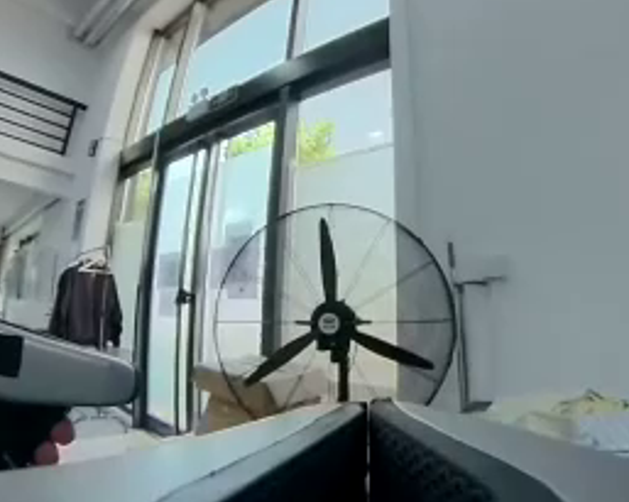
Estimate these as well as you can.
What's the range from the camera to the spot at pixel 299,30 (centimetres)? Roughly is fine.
I'd estimate 238 cm.

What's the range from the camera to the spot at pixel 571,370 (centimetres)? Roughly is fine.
I'd estimate 93 cm.

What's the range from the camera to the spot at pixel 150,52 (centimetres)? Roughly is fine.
I'd estimate 411 cm.

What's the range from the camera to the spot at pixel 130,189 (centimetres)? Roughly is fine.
I'd estimate 380 cm.

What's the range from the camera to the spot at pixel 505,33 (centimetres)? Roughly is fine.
I'd estimate 118 cm.

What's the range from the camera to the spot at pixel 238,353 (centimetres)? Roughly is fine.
I'd estimate 230 cm.

